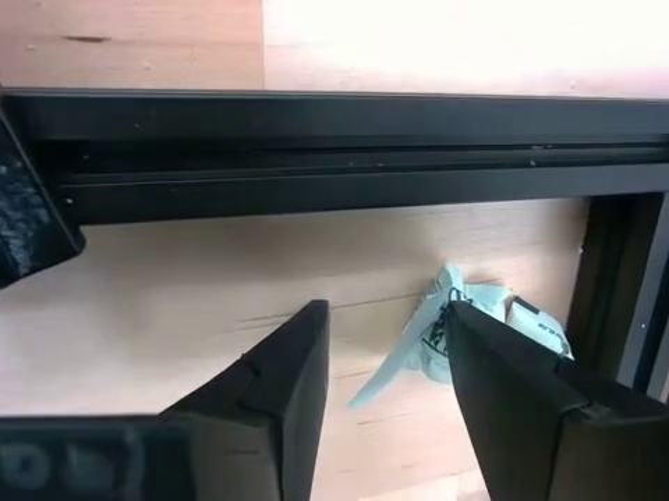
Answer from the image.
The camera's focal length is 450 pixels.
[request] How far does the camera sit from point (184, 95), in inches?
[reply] 3 inches.
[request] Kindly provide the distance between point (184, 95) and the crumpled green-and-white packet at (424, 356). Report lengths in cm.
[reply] 9 centimetres.
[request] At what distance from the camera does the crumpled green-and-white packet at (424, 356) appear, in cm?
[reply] 12 centimetres.
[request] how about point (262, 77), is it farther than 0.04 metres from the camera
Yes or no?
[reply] Yes.
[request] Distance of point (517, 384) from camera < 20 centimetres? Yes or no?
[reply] Yes.
